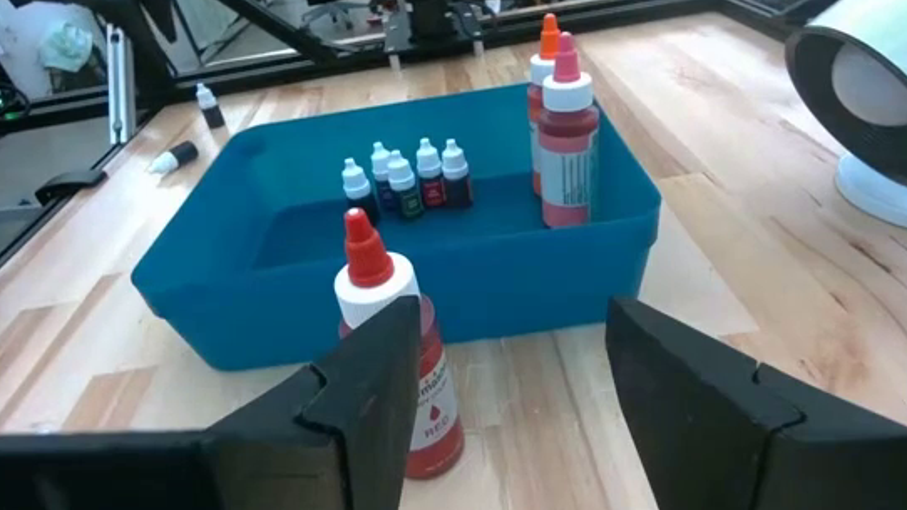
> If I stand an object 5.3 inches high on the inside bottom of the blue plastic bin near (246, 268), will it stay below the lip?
No.
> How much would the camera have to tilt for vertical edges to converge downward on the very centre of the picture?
53°.
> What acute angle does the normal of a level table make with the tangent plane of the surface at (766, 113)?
90°.
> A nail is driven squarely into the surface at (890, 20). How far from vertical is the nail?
23°.
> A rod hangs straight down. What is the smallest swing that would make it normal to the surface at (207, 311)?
83°.
